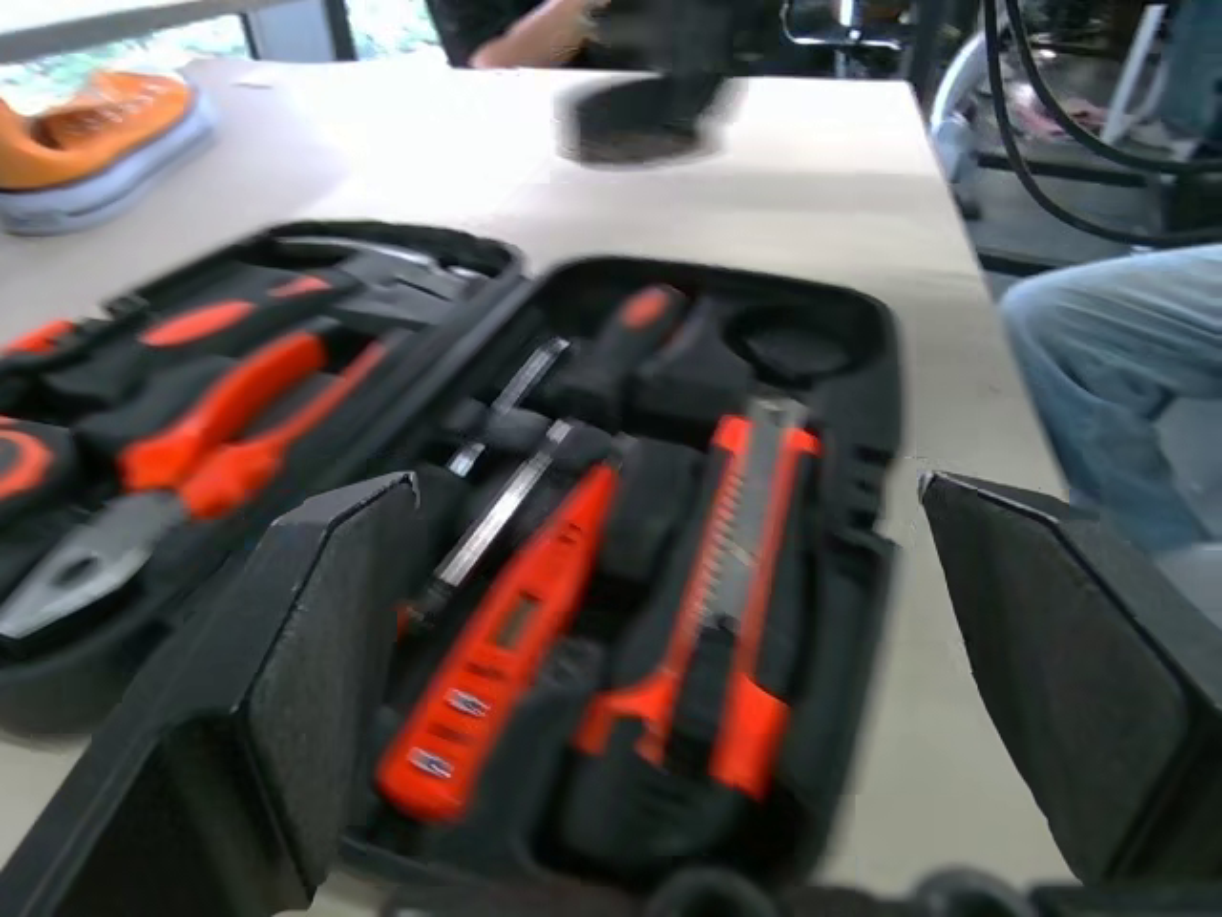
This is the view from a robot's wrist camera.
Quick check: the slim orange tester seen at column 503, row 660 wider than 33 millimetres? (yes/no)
No.
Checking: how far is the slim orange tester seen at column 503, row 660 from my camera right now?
About 16.3 centimetres.
